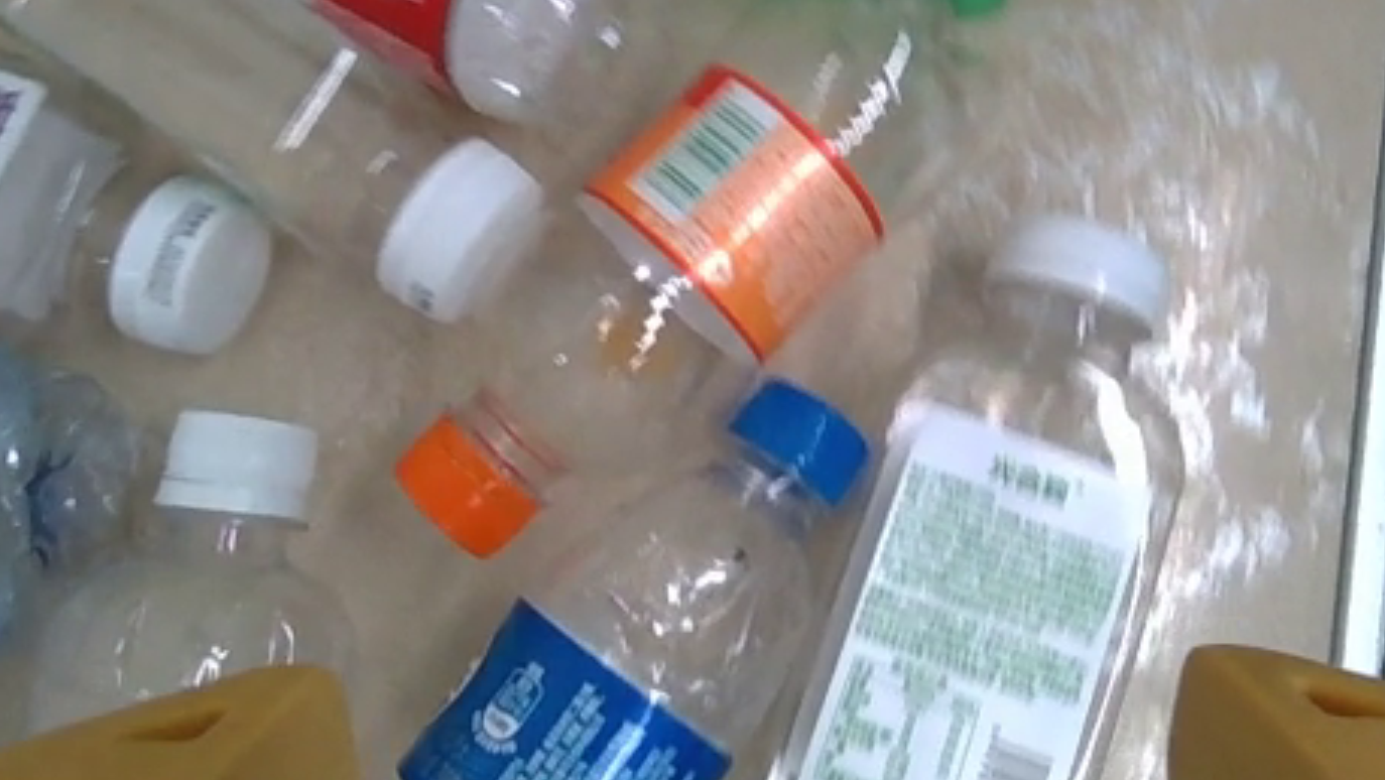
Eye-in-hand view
the orange label at column 730, row 182 - width: 52 millimeters
